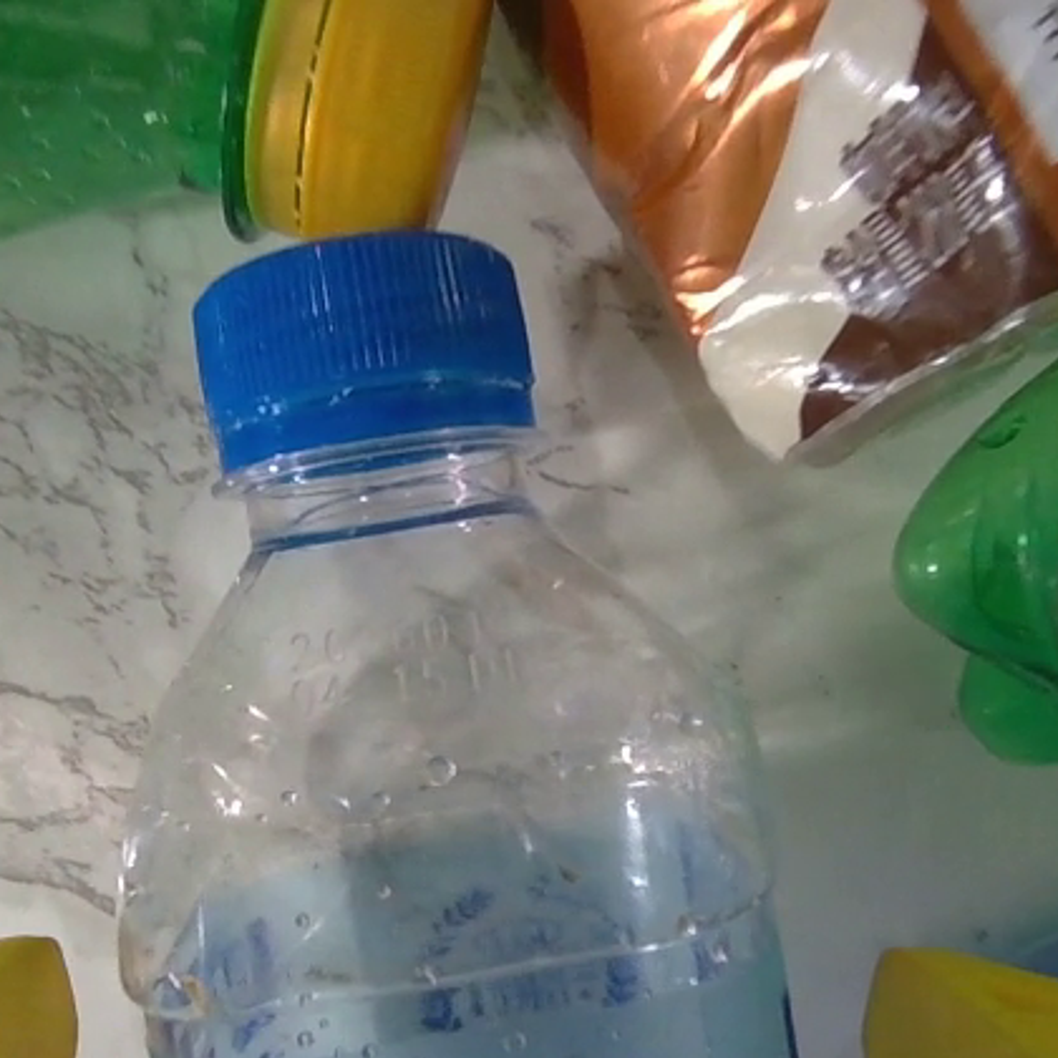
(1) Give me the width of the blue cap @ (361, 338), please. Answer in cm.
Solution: 1.7
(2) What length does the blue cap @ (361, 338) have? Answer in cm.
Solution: 3.0
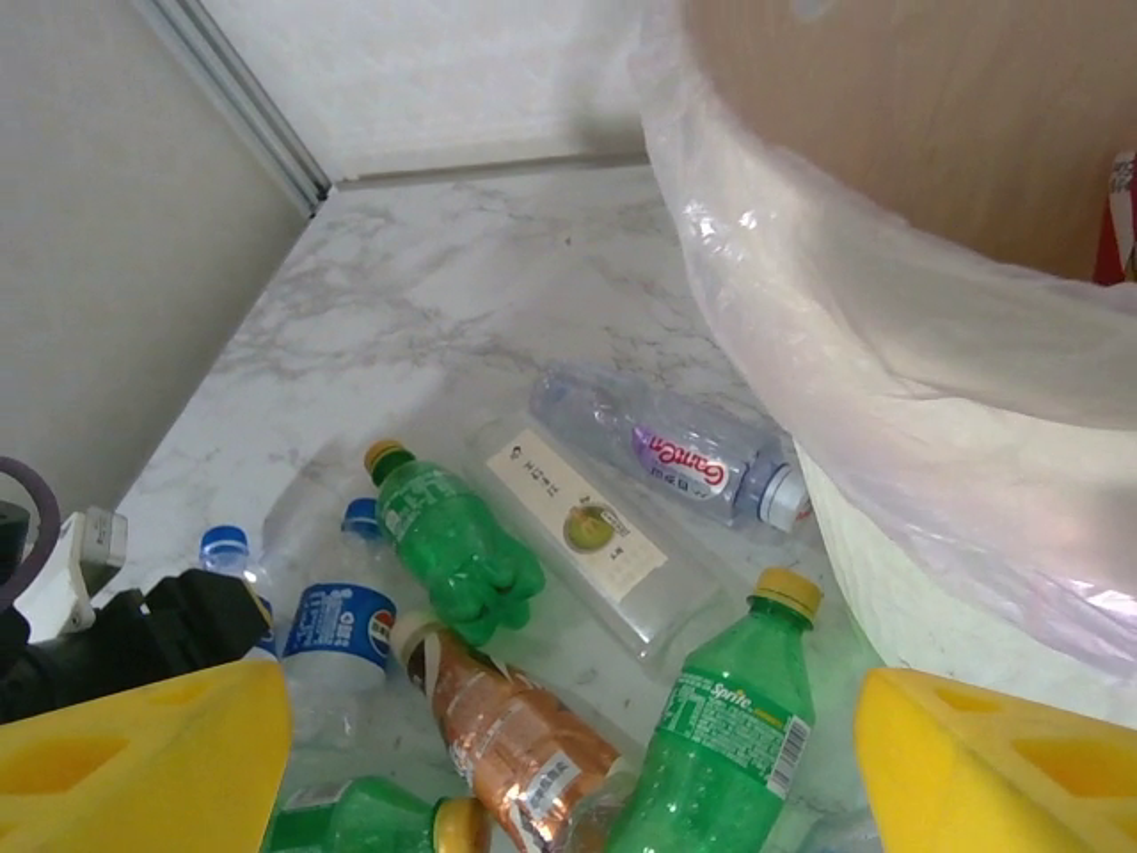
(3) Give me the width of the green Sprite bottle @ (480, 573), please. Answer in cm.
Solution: 5.7
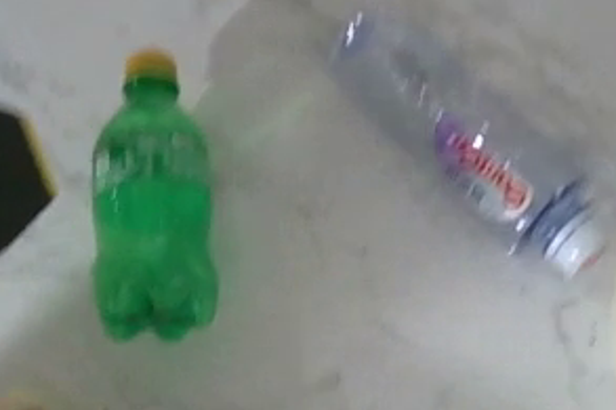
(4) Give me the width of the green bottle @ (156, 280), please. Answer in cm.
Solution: 6.0
